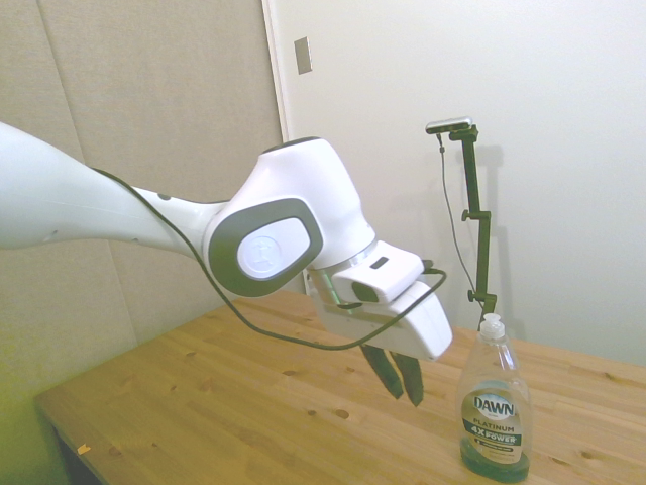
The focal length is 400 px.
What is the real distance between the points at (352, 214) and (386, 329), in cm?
13.0
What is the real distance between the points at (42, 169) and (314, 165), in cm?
22.6
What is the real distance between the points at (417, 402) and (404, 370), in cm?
5.0
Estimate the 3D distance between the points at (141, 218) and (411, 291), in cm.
29.4
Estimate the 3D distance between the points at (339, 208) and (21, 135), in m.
0.270
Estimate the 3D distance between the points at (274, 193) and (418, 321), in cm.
18.4
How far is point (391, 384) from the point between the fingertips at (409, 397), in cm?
2.7
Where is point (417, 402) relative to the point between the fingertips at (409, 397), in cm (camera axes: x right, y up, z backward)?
0.3, 0.6, 3.2
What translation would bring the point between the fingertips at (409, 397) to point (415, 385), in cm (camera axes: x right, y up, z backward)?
-0.1, 2.9, 3.9
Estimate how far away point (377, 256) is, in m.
0.419
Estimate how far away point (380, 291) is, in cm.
37.8
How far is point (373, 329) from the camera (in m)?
0.451
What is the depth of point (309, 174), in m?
0.386
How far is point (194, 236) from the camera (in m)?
0.456
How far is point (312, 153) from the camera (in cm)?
38.8
